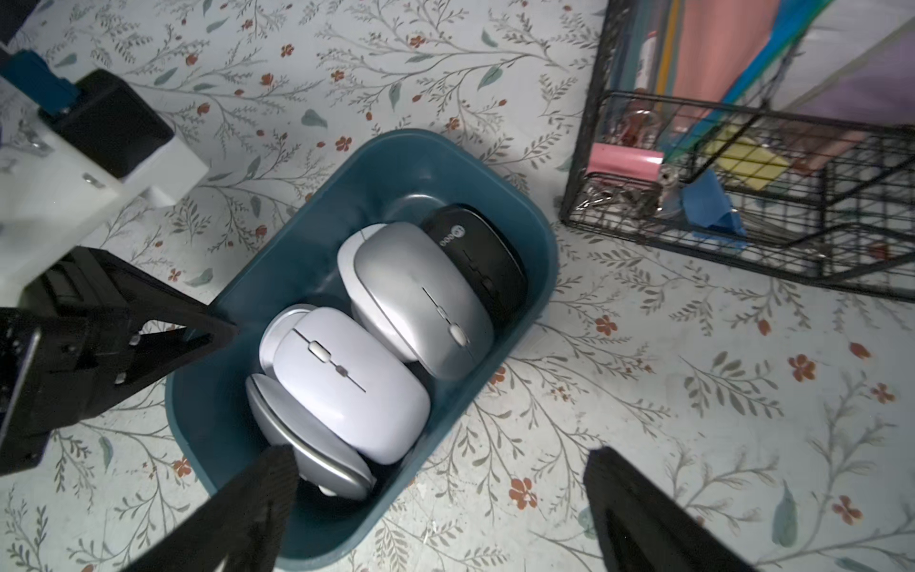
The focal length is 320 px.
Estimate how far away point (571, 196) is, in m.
0.242
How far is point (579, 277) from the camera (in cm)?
25.2
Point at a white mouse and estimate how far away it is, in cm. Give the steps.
Pixel: (335, 366)
Edge pixels: (290, 330), (416, 438)
Size in pixels = sqrt((416 - 290)^2 + (438 - 330)^2) = 166 px
Physical size ≈ 10.5 cm
Depth = focal length * physical size / size in pixels = 320 * 10.5 / 166 = 20.2 cm
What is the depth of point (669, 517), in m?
0.065
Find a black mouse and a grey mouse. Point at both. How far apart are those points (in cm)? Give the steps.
Black mouse: pixel (468, 237), depth ≈ 22.3 cm
Grey mouse: pixel (424, 296), depth ≈ 20.4 cm
Offset in the image plane ≈ 4.8 cm
Depth offset = 22.3 - 20.4 = 1.9 cm
Total distance = sqrt(offset in the image plane^2 + depth offset^2) = sqrt(4.8^2 + 1.9^2) = 5.2 cm
